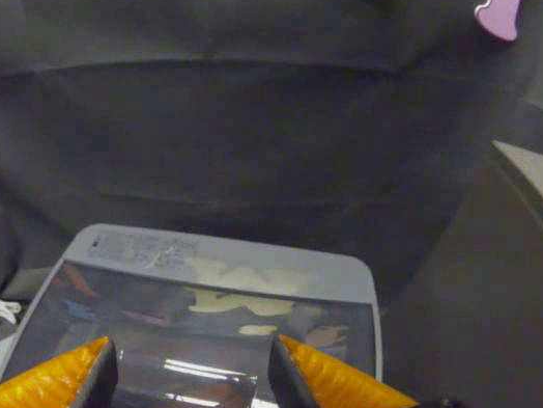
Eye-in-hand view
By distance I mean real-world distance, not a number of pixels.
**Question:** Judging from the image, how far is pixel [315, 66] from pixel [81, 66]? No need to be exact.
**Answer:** Pixel [315, 66] and pixel [81, 66] sit about 39 centimeters from each other.

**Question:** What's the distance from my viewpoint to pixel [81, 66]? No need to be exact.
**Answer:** In camera coordinates, pixel [81, 66] has a depth of 44 centimeters.

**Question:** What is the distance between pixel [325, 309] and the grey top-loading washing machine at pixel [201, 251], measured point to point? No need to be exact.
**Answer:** distance from pixel [325, 309] to the grey top-loading washing machine at pixel [201, 251] is roughly 15 centimeters

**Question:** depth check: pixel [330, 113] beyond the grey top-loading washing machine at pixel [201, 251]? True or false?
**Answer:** true

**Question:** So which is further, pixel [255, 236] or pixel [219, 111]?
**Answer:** Of pixel [255, 236] and pixel [219, 111], the one farther from the camera is pixel [255, 236].

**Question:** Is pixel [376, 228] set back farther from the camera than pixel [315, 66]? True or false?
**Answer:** true

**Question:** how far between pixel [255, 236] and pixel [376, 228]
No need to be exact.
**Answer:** The estimated distance from pixel [376, 228] to pixel [255, 236] is 30 centimeters.

